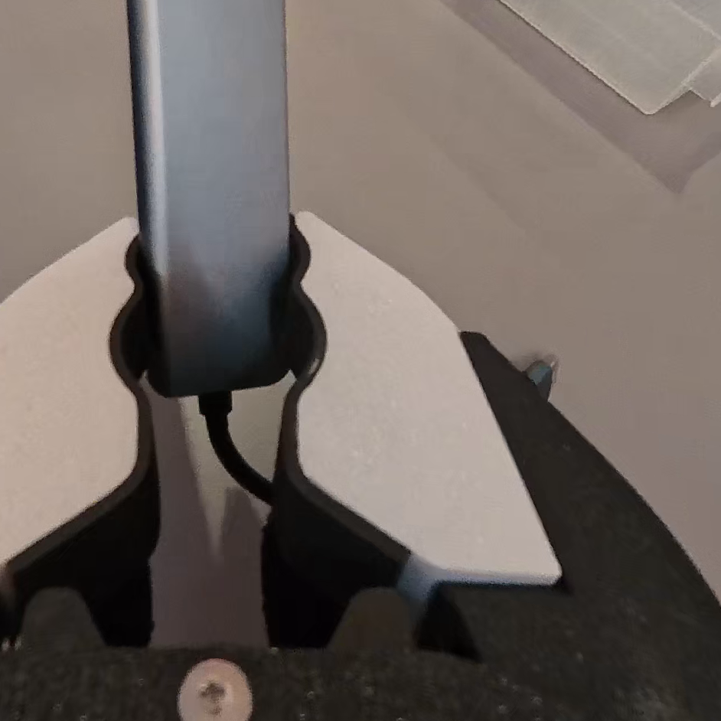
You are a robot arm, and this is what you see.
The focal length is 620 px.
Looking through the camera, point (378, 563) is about 0.070m away.
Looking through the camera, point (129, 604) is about 0.181m away.
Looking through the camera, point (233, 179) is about 0.106m away.
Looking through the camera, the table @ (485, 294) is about 0.266m away.
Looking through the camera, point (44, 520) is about 0.064m away.
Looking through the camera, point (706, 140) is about 0.348m away.
